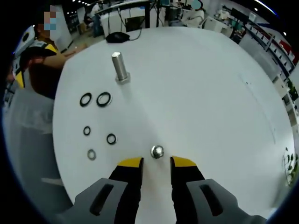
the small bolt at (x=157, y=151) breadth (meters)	0.019
